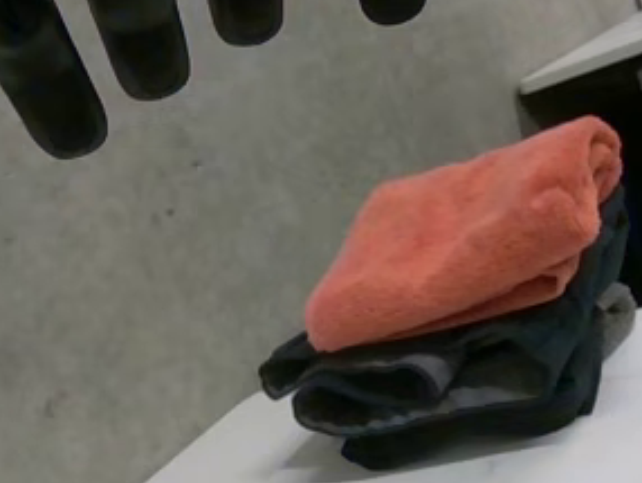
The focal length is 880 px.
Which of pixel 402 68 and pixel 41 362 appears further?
pixel 402 68

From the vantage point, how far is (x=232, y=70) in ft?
3.50

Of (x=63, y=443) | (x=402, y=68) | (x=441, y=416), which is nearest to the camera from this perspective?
(x=441, y=416)

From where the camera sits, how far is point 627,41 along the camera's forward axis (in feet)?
5.54

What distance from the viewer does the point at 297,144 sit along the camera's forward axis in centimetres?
113.0

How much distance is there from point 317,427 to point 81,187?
1.231ft

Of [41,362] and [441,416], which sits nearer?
[441,416]

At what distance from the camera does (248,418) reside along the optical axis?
867 millimetres

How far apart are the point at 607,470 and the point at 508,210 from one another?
0.16 meters

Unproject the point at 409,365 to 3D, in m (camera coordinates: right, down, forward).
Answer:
(0.057, 0.079, 0.556)

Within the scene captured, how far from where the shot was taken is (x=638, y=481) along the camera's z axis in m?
0.46

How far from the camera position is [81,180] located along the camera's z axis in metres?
0.86

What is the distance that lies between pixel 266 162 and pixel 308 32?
0.23 metres

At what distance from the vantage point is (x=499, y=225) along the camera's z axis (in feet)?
1.70

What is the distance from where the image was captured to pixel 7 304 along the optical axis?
0.76m

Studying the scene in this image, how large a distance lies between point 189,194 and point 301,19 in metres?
0.36

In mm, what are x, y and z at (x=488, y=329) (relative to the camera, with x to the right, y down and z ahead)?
(104, 54, 541)

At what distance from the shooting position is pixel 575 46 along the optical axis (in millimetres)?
2069

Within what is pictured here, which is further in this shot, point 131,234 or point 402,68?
point 402,68

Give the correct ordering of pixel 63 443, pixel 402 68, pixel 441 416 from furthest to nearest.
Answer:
pixel 402 68
pixel 63 443
pixel 441 416

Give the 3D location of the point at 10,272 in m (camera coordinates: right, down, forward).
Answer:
(-0.259, 0.029, 0.773)

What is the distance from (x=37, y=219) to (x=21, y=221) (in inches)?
0.63

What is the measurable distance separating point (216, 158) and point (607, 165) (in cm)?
54.1
